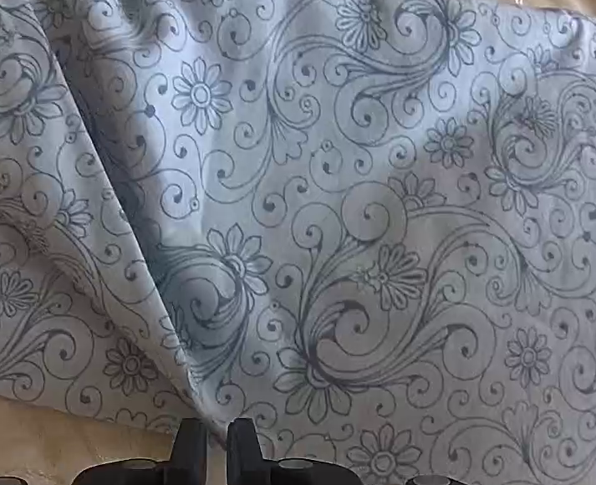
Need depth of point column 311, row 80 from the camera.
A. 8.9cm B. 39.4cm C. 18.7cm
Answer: C. 18.7cm
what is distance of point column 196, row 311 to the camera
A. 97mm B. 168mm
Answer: B. 168mm
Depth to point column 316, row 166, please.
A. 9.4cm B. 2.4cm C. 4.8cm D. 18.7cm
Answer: D. 18.7cm
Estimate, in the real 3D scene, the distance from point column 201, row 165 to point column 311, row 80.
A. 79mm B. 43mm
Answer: B. 43mm
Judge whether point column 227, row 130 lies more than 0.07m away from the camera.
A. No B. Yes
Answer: B. Yes
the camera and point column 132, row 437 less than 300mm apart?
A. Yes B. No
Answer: A. Yes
